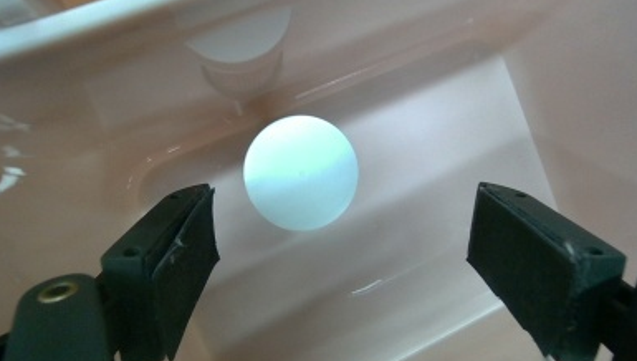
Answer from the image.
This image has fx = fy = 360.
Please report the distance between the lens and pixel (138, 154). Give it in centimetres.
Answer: 16.4cm
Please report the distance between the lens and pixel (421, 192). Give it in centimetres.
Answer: 19.1cm
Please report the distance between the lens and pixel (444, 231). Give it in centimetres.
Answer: 19.5cm
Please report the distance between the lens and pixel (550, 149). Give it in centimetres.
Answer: 19.6cm
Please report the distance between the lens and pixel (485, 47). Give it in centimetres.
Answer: 19.5cm
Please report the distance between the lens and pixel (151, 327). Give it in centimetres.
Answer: 6.5cm
